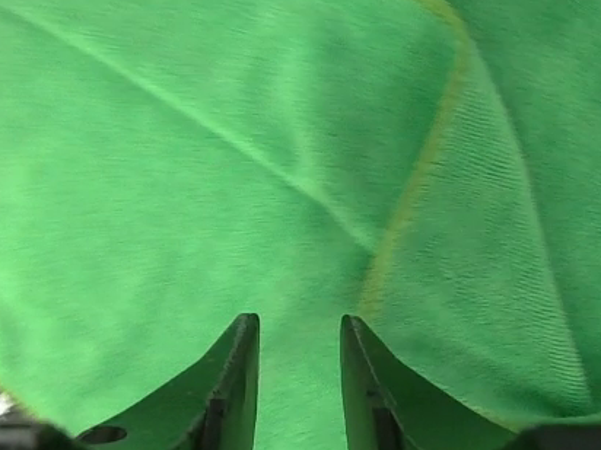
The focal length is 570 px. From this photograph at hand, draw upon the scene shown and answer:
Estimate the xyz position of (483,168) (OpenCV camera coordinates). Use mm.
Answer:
(56, -17, 174)

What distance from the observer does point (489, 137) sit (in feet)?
0.57

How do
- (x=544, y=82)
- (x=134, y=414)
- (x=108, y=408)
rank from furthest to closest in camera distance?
(x=108, y=408) → (x=544, y=82) → (x=134, y=414)

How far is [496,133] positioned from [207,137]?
0.09 m

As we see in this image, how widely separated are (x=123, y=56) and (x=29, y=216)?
0.07 m

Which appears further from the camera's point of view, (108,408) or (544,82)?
(108,408)

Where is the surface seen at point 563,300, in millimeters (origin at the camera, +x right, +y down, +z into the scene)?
(83, 24, 178)

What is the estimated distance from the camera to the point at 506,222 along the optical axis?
17.5 cm

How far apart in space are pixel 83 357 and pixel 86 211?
0.06 metres

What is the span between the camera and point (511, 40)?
0.17m

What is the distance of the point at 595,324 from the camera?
17.5cm

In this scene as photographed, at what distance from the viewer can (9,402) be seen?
23.7 centimetres

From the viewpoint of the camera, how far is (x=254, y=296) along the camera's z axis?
0.659ft

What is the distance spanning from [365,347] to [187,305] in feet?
0.35

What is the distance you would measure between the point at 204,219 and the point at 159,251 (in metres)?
0.02

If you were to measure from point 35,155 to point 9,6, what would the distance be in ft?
0.17

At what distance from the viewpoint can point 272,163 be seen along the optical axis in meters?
0.19

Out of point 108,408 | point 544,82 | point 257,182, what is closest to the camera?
point 544,82

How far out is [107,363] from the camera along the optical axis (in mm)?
222

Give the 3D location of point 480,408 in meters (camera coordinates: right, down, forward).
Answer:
(0.059, 0.060, 0.184)

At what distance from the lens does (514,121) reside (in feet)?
0.57

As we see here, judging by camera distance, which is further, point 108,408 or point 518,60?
point 108,408

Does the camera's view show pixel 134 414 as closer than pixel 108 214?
Yes
